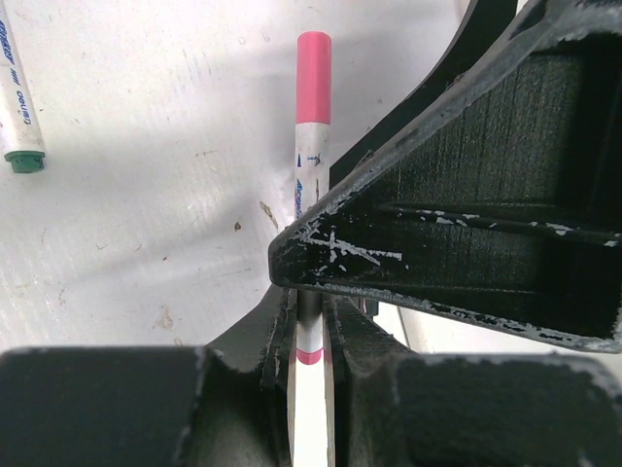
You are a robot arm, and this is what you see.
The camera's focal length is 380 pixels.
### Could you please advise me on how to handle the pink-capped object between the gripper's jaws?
Grip it gently around its barrel and lift it clear of the black plastic object without knocking it.

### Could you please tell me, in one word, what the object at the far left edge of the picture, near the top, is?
Marker

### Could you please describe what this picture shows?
A dark gripper is positioned around a white and pink marker, beside a worn black plastic object, with another marker lying on a scuffed white surface.

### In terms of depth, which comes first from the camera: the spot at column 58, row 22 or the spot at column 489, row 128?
The spot at column 489, row 128

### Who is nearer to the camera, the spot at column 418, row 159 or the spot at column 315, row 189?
The spot at column 418, row 159

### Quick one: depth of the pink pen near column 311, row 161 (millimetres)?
Around 134 millimetres

